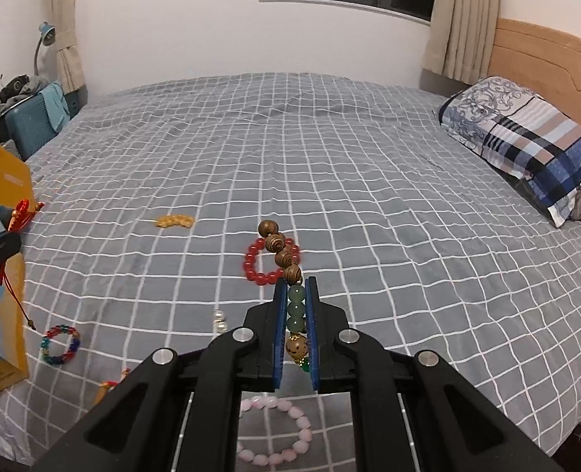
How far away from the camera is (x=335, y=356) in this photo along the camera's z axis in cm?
6.9

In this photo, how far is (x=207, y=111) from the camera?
772 millimetres

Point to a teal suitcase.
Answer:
[38,118]

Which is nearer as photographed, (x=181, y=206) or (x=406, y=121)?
(x=181, y=206)

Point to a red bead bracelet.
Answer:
[269,262]

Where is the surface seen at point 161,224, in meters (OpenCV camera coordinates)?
(-0.194, -0.015, 0.353)

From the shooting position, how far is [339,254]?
1.070 feet

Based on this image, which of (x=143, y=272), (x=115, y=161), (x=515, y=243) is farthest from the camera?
(x=115, y=161)

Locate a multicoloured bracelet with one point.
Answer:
[59,344]

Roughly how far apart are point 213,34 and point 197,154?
0.74 meters

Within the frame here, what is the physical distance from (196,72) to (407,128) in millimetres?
924

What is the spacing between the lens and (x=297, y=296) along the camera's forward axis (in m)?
0.11

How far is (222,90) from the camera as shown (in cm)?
86.1

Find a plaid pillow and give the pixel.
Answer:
(533, 147)

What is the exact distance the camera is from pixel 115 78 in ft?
2.85

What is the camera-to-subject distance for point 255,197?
41.2 cm

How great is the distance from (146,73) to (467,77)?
150.3cm

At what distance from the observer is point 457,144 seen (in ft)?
2.23

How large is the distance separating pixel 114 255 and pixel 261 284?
0.22 m

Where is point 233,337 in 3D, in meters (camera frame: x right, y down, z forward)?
(-0.018, 0.031, 0.074)

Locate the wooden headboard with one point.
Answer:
(562, 60)

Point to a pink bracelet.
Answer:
(279, 430)

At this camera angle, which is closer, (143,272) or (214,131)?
(143,272)
